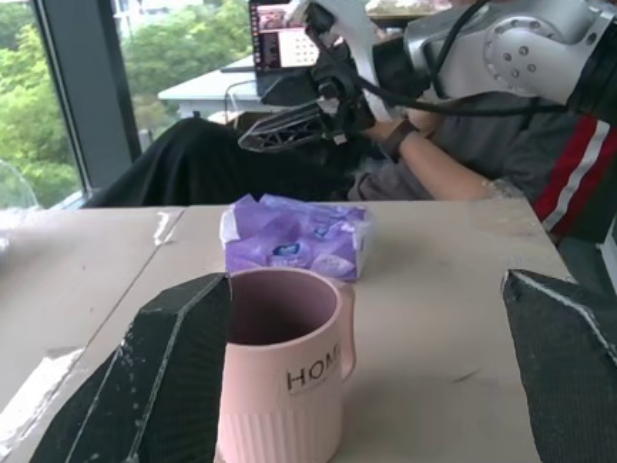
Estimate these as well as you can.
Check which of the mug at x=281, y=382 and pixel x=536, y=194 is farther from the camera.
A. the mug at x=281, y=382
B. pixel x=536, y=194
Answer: B
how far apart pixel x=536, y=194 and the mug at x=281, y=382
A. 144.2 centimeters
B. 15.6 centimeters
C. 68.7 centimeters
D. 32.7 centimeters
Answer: C
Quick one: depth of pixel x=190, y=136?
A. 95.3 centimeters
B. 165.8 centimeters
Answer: A
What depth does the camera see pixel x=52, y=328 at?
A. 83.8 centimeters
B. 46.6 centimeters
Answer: B
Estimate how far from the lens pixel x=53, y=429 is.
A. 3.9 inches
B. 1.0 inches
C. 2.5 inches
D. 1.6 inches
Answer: C
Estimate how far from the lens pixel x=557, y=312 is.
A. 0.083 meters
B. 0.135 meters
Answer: A
